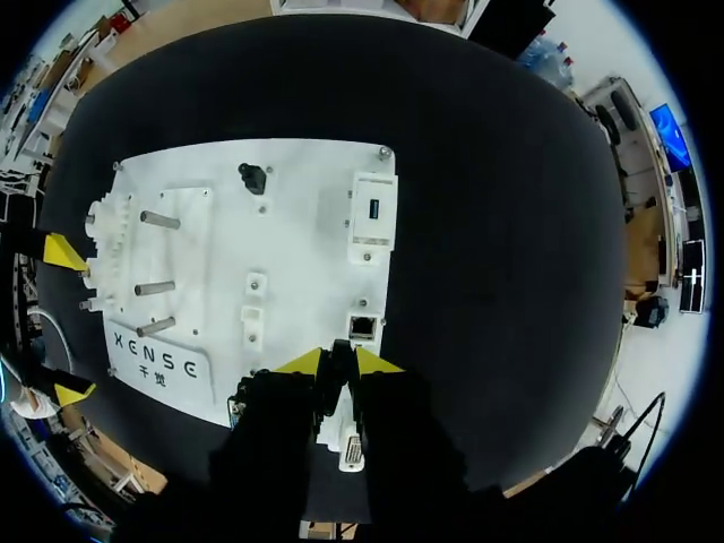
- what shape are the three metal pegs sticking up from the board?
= cylindrical, like short rods
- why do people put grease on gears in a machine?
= grease cuts down friction and wear so the gears turn smoothly and last longer.
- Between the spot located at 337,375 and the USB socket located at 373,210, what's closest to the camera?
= spot located at 337,375
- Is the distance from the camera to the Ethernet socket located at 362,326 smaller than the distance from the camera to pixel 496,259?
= yes
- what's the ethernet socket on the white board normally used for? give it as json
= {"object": "ethernet socket", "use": "plugging in a network cable"}
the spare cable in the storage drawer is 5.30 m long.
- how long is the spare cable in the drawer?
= the spare cable is 5.30 m long.
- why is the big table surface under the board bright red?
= it's not red, it's black
